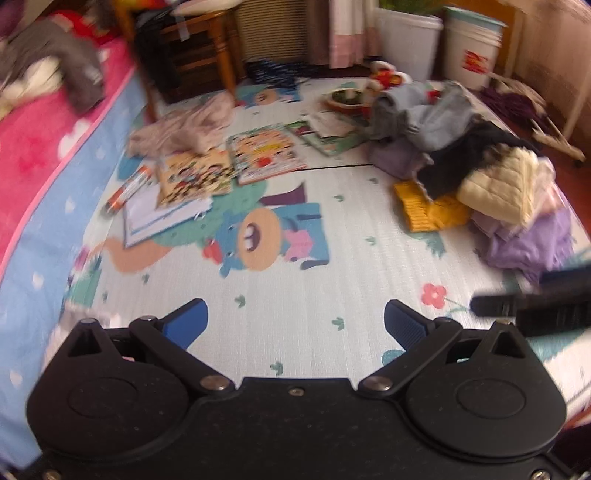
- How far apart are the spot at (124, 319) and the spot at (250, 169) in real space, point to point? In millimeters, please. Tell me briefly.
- Somewhere around 511 millimetres.
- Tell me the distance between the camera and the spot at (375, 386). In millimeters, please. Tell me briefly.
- Looks like 58 millimetres.
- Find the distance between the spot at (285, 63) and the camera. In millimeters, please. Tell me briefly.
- About 1187 millimetres from the camera.
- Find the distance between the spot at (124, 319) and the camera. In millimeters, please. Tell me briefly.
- Roughly 508 millimetres.
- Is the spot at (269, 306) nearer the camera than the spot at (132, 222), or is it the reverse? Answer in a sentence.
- The spot at (269, 306) is in front.
